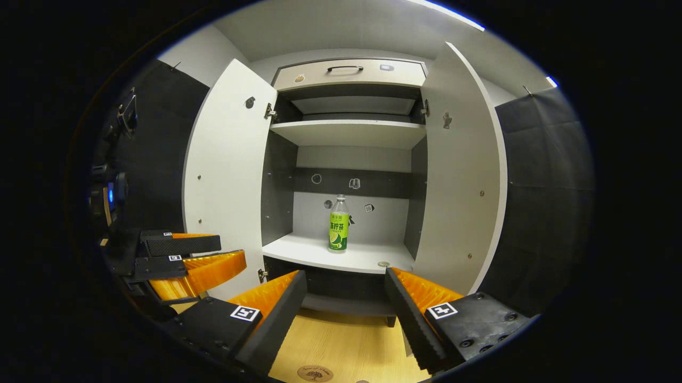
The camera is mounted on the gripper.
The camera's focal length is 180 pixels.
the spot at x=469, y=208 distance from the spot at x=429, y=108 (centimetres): 32.4
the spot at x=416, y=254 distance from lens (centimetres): 46.4
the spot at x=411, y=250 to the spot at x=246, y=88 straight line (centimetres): 75.9
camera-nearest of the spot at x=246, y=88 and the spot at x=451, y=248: spot at x=451, y=248
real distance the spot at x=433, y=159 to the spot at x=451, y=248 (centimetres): 23.4
